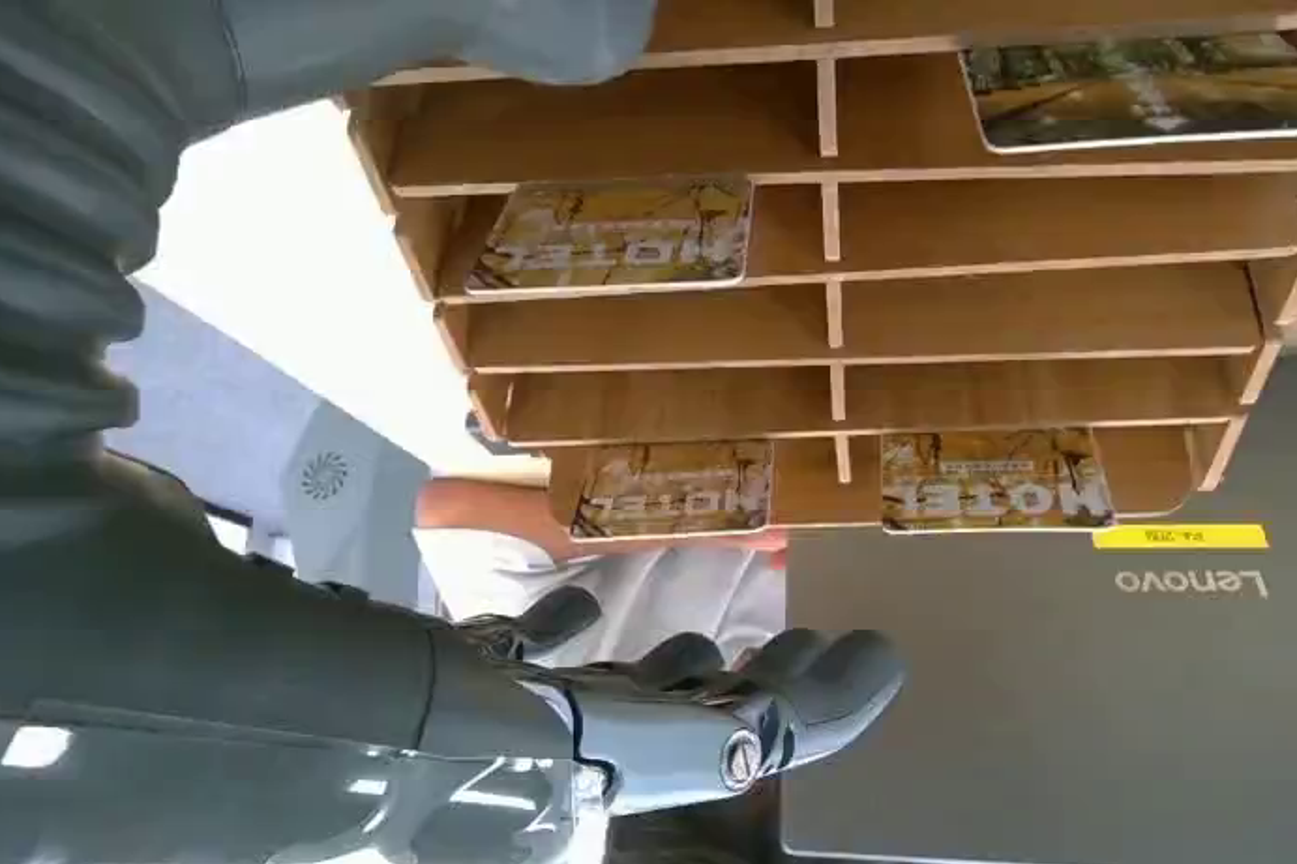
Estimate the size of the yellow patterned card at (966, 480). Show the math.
True span ≈ 5.6 cm
Edges: (881, 482), (1104, 478)
Apparent span = √((1104 - 881)² + (482 - 478)²) = 223 px
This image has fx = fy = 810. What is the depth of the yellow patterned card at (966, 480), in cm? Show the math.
Distance from the camera = focal length × true span / apparent span = 810 × 5.6 / 223 = 20.3 cm
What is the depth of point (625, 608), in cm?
73.6
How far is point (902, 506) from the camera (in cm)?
21.2
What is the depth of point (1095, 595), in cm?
36.8
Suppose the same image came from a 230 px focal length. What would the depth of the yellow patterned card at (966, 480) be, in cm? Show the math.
Distance from the camera = focal length × true span / apparent span = 230 × 5.6 / 223 = 5.8 cm
